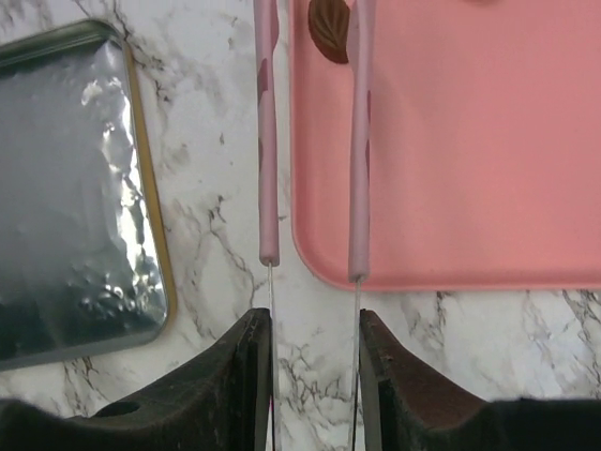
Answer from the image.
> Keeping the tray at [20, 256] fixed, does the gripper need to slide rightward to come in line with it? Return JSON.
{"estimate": false}
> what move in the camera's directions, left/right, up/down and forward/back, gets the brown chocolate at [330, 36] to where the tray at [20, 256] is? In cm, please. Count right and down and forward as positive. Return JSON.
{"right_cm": -18.2, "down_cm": 11.3, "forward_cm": 3.2}
